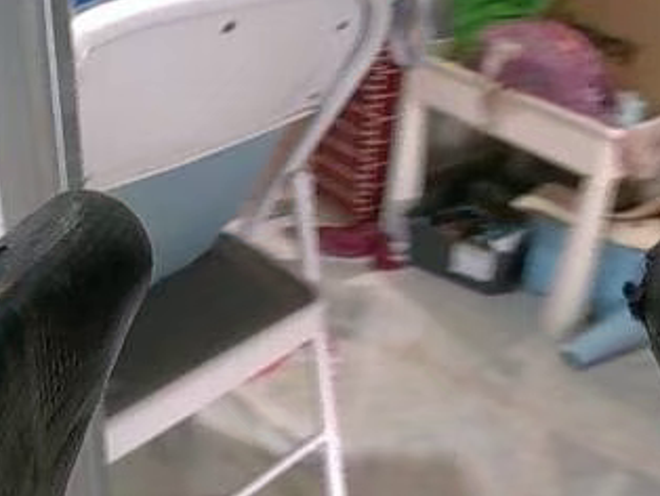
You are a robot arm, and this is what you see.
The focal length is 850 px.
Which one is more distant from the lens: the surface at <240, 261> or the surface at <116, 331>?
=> the surface at <240, 261>
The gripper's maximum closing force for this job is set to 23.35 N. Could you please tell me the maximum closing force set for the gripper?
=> 23.35 N
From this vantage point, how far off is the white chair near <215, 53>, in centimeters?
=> 58.9 centimetres
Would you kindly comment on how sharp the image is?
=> The image is rather blurry, especially in the background.
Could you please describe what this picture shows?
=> A white folding chair with a dark seat stands on a pale floor, with a light-coloured table and assorted items around and beneath it in the background, and black gripper parts at the edges of the view.
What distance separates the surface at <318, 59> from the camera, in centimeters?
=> 72.2 centimetres
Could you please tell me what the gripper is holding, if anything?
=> The gripper does not appear to be holding anything.
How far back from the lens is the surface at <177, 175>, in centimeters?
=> 71.2 centimetres
